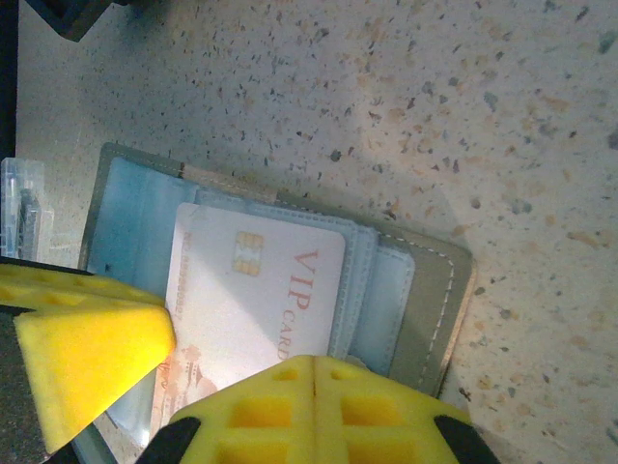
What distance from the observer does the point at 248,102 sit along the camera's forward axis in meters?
0.135

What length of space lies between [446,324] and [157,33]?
192 millimetres

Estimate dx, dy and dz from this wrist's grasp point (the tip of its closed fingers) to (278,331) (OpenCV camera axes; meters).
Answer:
(-0.010, -0.009, 0.008)

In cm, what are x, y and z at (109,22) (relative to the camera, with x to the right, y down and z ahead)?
(-12.8, -13.6, 23.8)

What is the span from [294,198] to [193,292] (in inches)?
1.66

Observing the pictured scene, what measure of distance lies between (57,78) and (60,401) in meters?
0.346

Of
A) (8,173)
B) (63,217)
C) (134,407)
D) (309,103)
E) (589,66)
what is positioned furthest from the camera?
(8,173)

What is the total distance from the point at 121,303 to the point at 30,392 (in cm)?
2.9

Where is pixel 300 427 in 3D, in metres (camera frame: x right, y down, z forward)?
(-0.002, 0.031, 0.060)

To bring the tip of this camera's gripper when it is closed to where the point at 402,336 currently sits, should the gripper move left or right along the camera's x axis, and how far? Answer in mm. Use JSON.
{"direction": "right", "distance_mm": 20}

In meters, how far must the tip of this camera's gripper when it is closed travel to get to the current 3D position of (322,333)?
0.010

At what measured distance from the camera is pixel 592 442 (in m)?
0.065

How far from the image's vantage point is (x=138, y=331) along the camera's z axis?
107 mm

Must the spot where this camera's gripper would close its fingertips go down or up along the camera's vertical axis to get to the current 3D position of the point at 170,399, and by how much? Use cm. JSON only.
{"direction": "down", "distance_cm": 1.8}

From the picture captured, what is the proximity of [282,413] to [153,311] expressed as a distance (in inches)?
2.31

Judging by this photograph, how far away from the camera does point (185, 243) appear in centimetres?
11.6

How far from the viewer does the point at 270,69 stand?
0.413 feet

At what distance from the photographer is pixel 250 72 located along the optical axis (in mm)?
134

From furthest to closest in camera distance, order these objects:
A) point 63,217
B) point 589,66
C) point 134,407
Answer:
point 63,217 → point 134,407 → point 589,66

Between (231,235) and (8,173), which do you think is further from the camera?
(8,173)

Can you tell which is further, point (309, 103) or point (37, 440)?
point (309, 103)

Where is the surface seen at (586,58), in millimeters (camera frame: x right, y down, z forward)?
(48, -31, 66)

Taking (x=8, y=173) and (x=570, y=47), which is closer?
(x=570, y=47)

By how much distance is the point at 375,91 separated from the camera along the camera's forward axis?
9.7 centimetres

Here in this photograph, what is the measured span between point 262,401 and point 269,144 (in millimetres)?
83

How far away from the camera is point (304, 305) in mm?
97

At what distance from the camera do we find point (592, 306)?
65 millimetres
